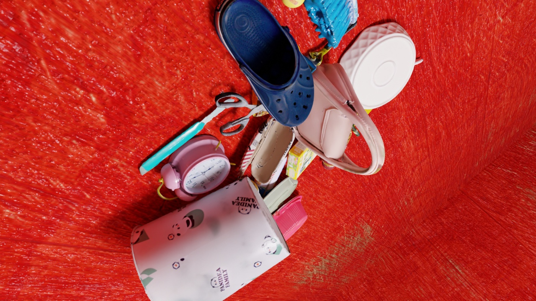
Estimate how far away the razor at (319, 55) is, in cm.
74.8
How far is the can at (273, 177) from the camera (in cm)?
92.2
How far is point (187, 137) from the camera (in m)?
0.701
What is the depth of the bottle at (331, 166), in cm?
101.3
